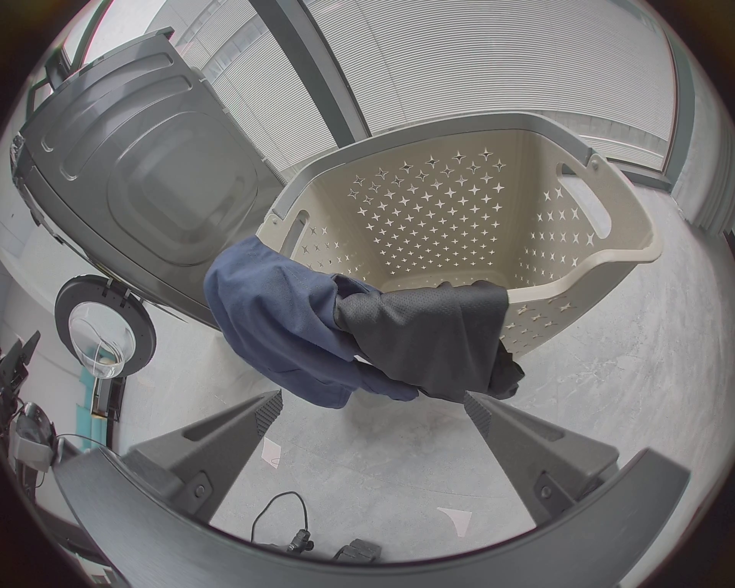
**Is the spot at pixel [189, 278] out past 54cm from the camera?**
Nope

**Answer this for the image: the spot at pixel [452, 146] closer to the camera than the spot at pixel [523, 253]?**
Yep

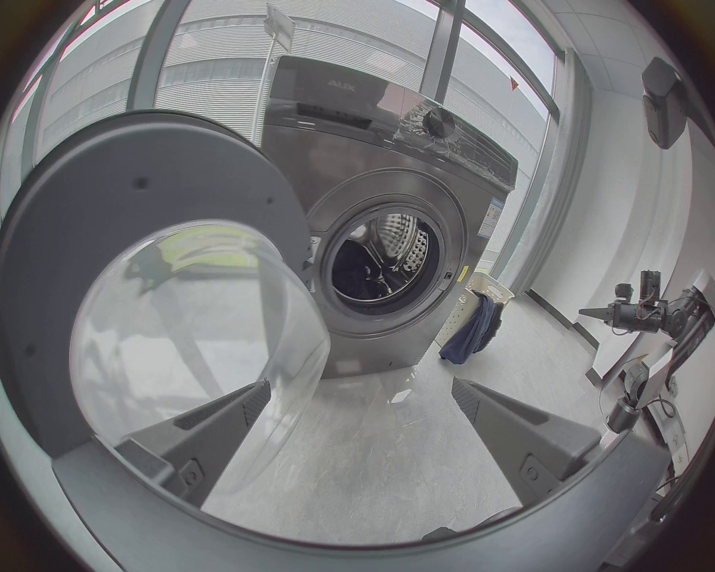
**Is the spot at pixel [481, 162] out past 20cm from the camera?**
Yep

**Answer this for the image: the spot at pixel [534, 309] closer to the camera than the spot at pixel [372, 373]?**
Nope

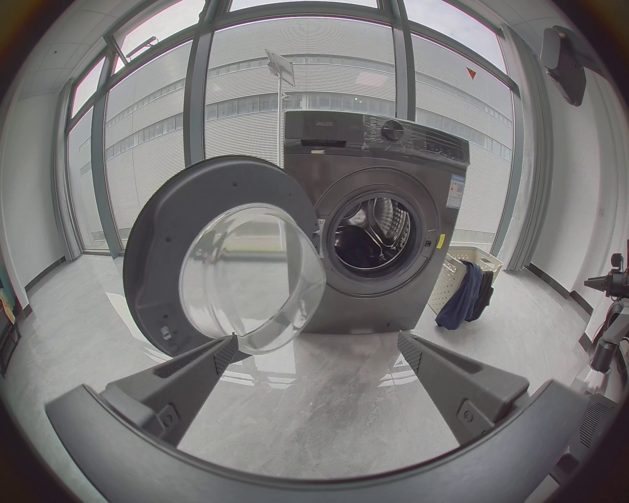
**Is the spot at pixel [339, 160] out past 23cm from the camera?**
Yep

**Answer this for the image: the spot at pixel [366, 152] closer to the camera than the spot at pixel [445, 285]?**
Yep

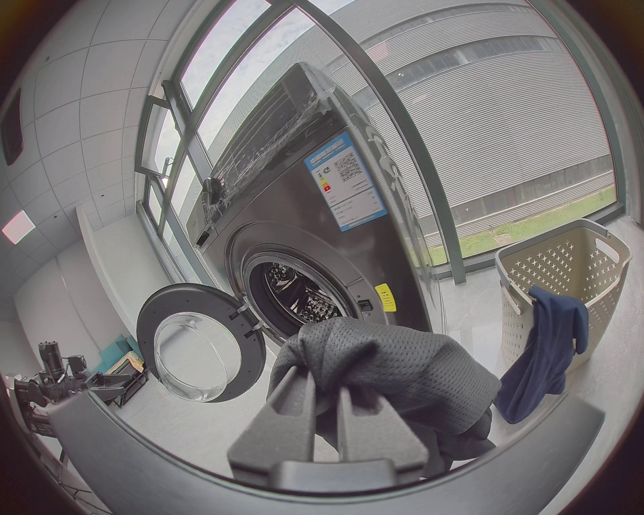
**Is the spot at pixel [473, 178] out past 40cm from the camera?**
Yep

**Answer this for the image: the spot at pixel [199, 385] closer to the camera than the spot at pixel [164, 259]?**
Yep

